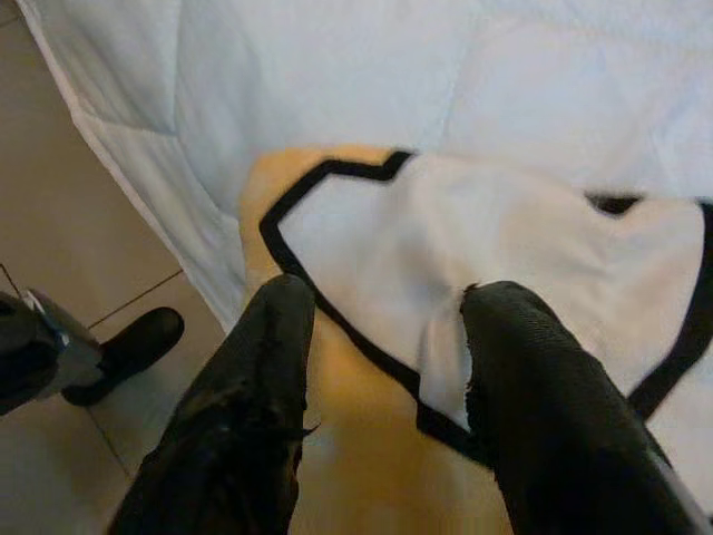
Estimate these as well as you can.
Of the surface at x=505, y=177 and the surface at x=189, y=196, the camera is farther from the surface at x=189, y=196.
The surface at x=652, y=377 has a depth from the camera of 11 centimeters.
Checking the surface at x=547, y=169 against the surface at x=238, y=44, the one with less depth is the surface at x=547, y=169.
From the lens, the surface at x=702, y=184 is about 12 centimeters away.
